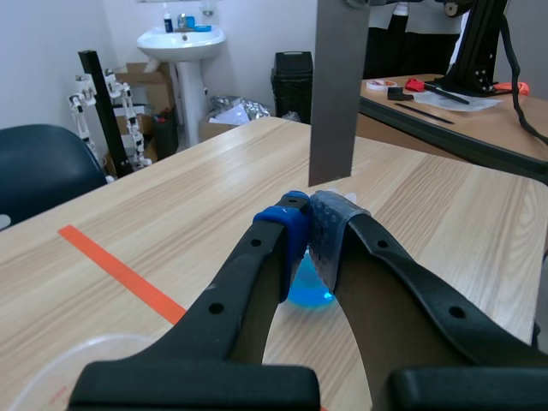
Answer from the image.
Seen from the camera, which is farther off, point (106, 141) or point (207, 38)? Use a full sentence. Between point (106, 141) and point (207, 38), the more distant from the lens is point (207, 38).
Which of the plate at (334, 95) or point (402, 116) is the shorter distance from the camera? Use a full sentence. From the camera's viewpoint, the closer of the plate at (334, 95) and point (402, 116) is the plate at (334, 95).
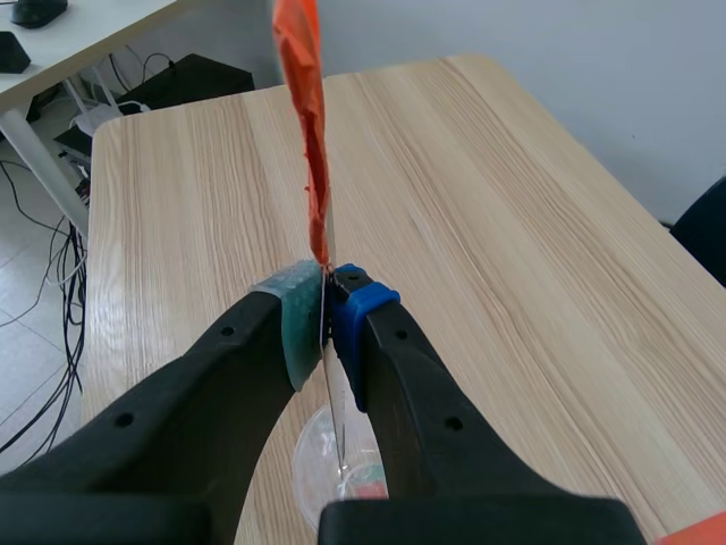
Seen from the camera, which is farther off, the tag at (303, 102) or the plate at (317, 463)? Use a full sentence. Between the tag at (303, 102) and the plate at (317, 463), the more distant from the lens is the plate.
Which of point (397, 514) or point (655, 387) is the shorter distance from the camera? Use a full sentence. From the camera's viewpoint, the closer of point (397, 514) and point (655, 387) is point (397, 514).
